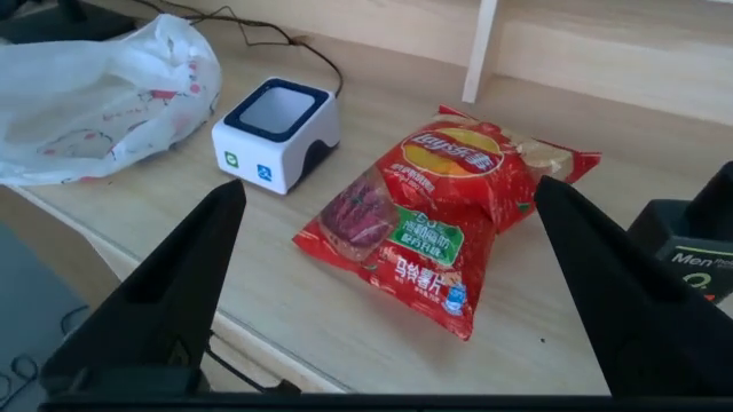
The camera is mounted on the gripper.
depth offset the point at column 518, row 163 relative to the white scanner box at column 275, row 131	-0.071m
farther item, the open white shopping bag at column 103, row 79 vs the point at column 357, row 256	the open white shopping bag at column 103, row 79
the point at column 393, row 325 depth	0.274m
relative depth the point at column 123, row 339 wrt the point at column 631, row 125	-0.379m
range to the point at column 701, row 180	0.376m
